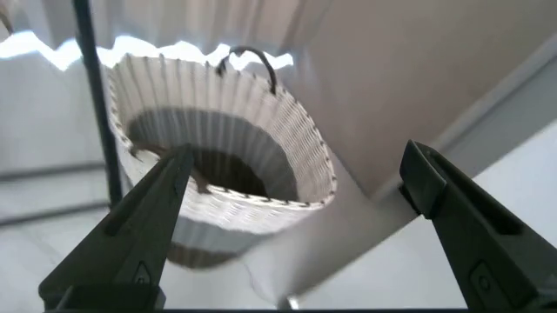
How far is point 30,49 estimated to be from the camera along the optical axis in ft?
3.389

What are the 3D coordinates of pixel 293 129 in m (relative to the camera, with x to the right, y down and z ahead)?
(0.041, -0.065, 0.689)

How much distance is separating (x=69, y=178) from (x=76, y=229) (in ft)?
0.558

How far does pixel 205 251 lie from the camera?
684mm

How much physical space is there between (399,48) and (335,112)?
1.218 feet

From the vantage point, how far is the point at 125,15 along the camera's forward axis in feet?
3.578

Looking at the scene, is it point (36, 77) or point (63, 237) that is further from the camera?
point (36, 77)

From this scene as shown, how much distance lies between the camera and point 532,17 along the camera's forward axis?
74.5 cm

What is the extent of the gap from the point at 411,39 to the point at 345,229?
0.735 metres

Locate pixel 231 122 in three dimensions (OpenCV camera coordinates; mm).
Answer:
(-127, -96, 786)

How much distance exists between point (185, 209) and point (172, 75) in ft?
1.102

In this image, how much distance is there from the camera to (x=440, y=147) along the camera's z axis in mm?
958

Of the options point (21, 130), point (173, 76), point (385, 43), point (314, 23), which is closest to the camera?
point (173, 76)

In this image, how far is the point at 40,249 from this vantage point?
2.340ft

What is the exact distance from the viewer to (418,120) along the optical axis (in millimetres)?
1011

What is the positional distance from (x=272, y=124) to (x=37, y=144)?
74.7 cm

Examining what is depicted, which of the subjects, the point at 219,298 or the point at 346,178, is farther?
the point at 346,178

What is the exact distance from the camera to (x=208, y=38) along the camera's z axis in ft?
4.236

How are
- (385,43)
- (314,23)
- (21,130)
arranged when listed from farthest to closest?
1. (314,23)
2. (385,43)
3. (21,130)

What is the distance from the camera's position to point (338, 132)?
50.54 inches

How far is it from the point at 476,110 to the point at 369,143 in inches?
15.52

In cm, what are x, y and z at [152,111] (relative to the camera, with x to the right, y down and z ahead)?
(-32.1, -11.5, 72.5)

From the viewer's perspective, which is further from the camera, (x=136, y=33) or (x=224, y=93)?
(x=136, y=33)
